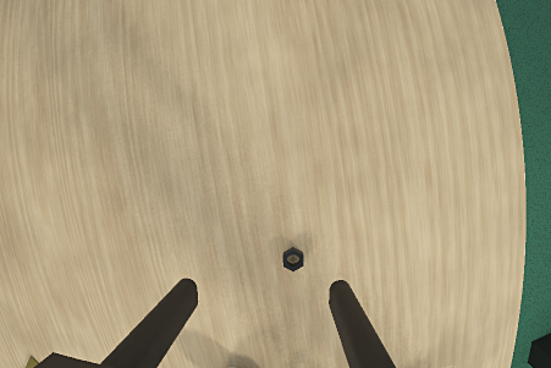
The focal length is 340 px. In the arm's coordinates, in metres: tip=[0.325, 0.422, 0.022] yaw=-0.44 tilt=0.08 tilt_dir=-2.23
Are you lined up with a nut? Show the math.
Nut: pixel (293, 265)
Where the gripper would land: (270, 252)
Error right in the image ≈ 0.015 m
Error up in the image ≈ -0.008 m
Image right, in the arm's axes = (cos(yaw), sin(yaw)) = (cos(-0.44), sin(-0.44)) = (0.905, -0.426)
Image up, in the arm's axes = (-sin(yaw), cos(yaw)) = (0.426, 0.905)
Move = error right · image right + error up · image up = 0.015 · (0.905, -0.426) + (-0.008) · (0.426, 0.905) = (0.010, -0.014) m
Goal = tip + move = (0.325, 0.422) + (0.010, -0.014) = (0.335, 0.408) m
Length of the move = √(0.010² + (-0.014)²) = 0.017 m
Lined up (within 0.02 m)? 0.017 < 0.02, so yes
